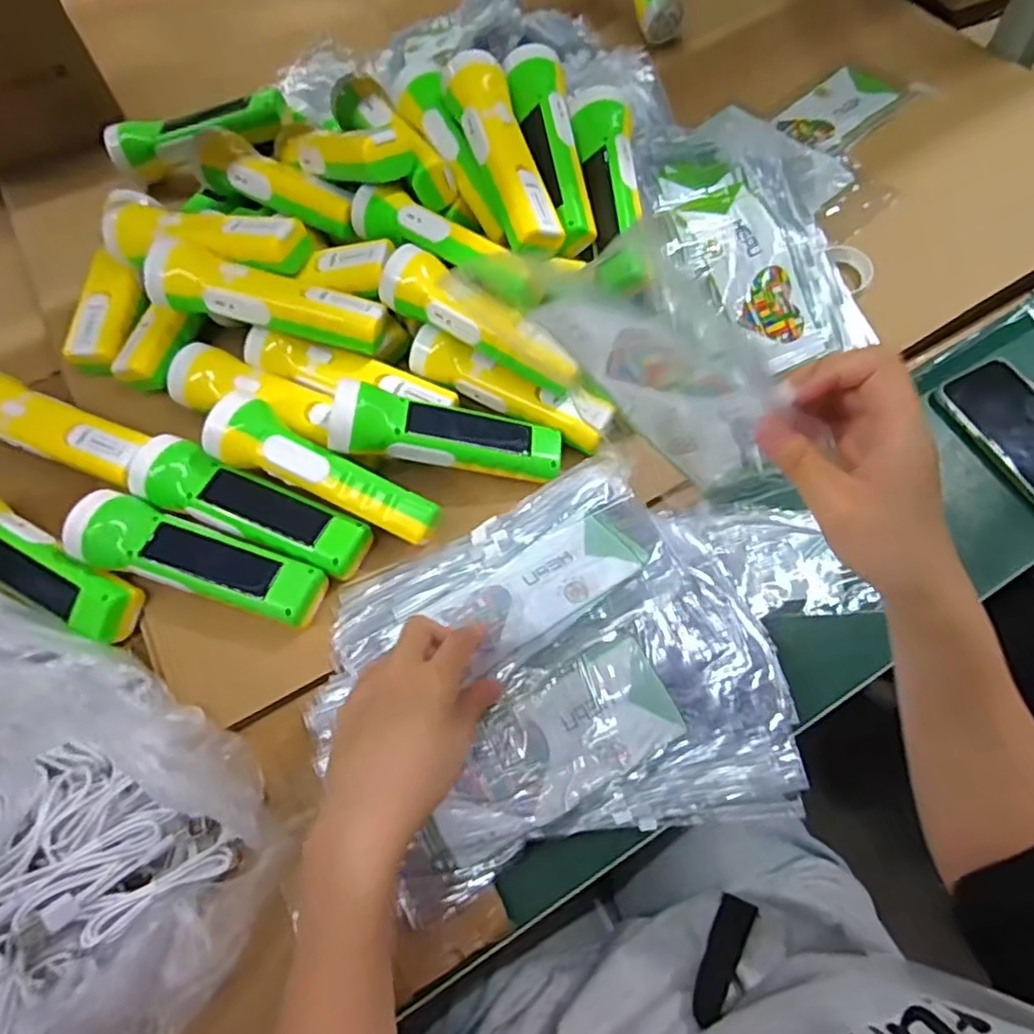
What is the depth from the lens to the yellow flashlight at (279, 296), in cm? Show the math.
Edges: (143, 260), (386, 340)
Real span parallel to the image plane ~ 19.3 cm
Apparent span = sqrt((386 - 143)**2 + (340 - 260)**2) = 256 px
Focal length ~ 650 px
Depth = focal length * real span / apparent span = 650 * 19.3 / 256 = 49.0 cm
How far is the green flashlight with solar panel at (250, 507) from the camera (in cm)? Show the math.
Edges: (133, 455), (360, 563)
Real span parallel to the image plane ~ 17.9 cm
Apparent span = sqrt((360 - 133)**2 + (563 - 455)**2) = 251 px
Depth = focal length * real span / apparent span = 650 * 17.9 / 251 = 46.4 cm
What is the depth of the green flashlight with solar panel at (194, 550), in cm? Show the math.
Edges: (65, 517), (324, 595)
Real span parallel to the image plane ~ 18.2 cm
Apparent span = sqrt((324 - 65)**2 + (595 - 517)**2) = 270 px
Depth = focal length * real span / apparent span = 650 * 18.2 / 270 = 43.8 cm
